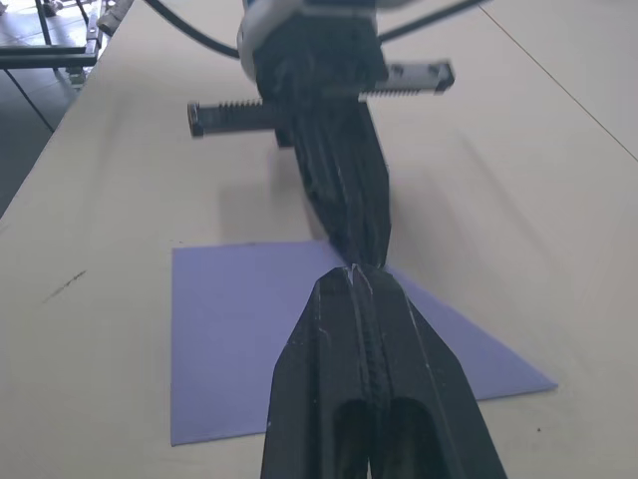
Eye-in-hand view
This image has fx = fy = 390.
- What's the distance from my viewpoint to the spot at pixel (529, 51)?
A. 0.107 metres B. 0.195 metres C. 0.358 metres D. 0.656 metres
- C
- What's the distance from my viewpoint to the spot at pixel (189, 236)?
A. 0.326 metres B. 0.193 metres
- B
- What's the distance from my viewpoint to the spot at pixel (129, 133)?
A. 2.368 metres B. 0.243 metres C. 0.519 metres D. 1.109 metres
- B
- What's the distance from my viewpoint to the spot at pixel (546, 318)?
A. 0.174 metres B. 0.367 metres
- A
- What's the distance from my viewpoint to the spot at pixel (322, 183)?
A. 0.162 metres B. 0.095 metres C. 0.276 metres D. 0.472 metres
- A
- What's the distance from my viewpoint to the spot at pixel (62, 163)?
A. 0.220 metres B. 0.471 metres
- A
